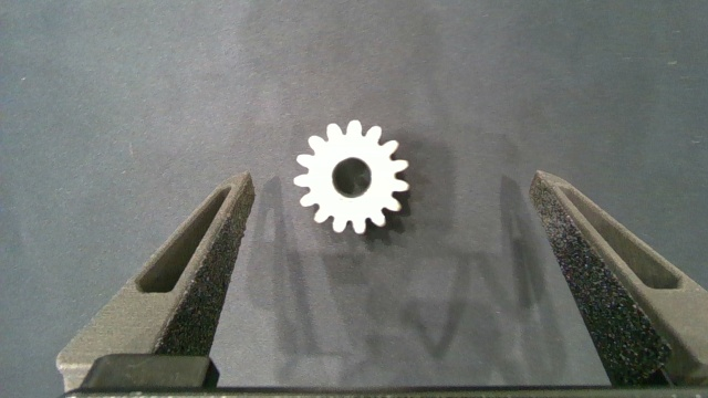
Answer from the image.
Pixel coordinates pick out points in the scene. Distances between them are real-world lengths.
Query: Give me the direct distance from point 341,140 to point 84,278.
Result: roughly 134 millimetres
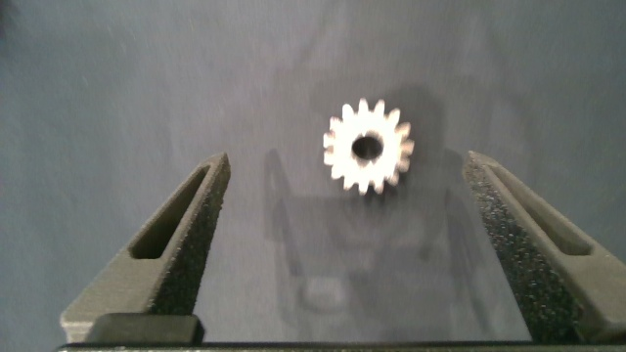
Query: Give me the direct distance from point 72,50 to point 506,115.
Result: roughly 249 millimetres
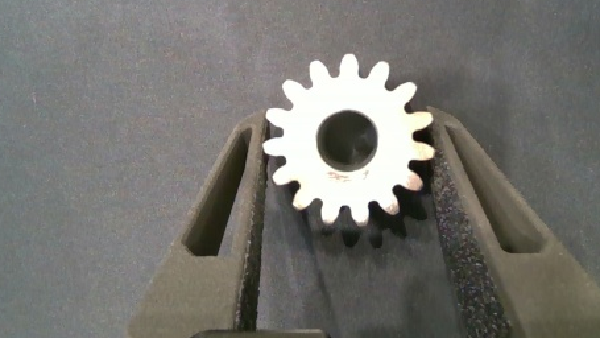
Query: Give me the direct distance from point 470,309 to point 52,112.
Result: roughly 136 millimetres
